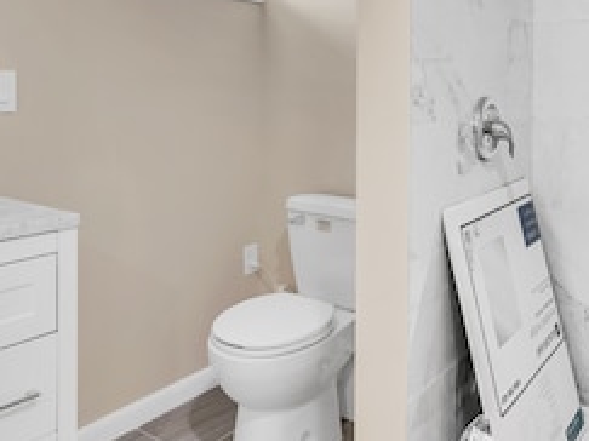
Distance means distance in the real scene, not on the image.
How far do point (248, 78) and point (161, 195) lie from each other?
2.14 ft

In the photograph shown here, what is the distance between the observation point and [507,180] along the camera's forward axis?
79.9 inches

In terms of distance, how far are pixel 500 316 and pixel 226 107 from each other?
56.9 inches

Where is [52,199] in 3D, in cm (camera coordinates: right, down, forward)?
(-79, -9, 218)

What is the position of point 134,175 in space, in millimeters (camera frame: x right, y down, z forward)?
(-585, -186, 2409)

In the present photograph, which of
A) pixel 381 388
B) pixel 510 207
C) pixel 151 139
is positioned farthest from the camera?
pixel 151 139

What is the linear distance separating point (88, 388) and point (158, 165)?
81cm

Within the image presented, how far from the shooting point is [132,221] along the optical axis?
2.43 meters

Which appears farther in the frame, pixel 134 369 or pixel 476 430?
pixel 134 369

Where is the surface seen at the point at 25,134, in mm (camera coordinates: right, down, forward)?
(-854, -292, 2077)

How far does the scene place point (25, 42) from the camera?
79.5 inches

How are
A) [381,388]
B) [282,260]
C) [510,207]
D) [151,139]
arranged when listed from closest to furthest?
1. [381,388]
2. [510,207]
3. [151,139]
4. [282,260]

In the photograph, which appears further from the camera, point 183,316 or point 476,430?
point 183,316

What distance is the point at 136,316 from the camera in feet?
8.21

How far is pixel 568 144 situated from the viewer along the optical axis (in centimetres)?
209

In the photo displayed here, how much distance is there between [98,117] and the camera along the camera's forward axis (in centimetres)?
226

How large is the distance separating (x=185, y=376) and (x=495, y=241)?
1439 mm

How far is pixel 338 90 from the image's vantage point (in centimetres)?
268

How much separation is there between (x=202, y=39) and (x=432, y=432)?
1667mm

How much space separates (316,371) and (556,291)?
85 centimetres

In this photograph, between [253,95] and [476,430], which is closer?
[476,430]

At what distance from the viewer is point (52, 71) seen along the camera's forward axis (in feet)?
6.90

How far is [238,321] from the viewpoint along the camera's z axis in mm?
2198
